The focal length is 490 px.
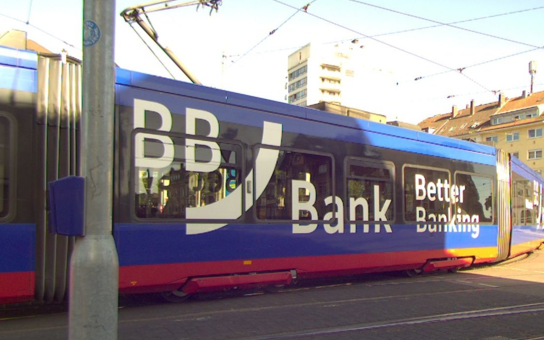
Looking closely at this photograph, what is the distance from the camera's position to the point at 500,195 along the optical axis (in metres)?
13.3

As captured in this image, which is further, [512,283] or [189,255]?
[512,283]

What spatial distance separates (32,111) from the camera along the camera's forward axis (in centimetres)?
626

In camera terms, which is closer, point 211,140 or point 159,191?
point 159,191

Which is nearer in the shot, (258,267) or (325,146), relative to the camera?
(258,267)

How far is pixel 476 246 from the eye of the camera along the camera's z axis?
12241 millimetres

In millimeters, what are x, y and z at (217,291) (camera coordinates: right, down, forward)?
(-907, 1960, 8053)

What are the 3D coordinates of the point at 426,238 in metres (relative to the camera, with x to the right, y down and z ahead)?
(3.60, 1.51, 10.96)

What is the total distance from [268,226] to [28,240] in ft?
11.7

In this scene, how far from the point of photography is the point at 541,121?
62434mm

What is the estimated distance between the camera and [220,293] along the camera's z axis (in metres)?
8.04

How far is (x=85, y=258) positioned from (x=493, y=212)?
10599 millimetres

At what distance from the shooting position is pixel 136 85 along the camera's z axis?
700 cm

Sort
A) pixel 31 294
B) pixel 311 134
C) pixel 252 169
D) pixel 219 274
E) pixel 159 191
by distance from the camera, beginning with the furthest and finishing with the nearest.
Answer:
pixel 311 134
pixel 252 169
pixel 219 274
pixel 159 191
pixel 31 294

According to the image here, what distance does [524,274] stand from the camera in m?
11.1

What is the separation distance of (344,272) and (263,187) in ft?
12.9

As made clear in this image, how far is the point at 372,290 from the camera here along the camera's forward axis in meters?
8.49

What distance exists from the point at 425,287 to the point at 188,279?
178 inches

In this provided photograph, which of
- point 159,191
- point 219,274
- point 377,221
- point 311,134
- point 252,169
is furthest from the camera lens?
point 377,221

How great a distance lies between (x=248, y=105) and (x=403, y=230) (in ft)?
14.9

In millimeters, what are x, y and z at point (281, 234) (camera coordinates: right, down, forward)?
(179, 1075, 8359)

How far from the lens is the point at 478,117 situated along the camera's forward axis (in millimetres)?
73904

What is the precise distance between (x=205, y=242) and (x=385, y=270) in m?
5.82
